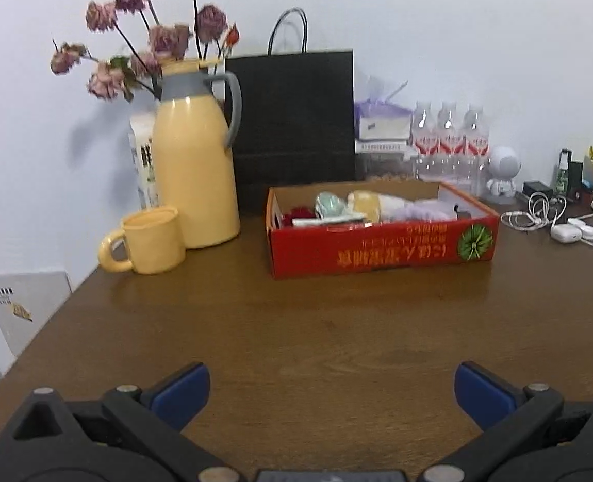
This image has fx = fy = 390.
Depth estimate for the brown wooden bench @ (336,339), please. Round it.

15 inches from the camera.

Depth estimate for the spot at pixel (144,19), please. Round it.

28 inches from the camera.

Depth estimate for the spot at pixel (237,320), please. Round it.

17 inches from the camera.

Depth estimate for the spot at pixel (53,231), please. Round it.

37 inches from the camera.

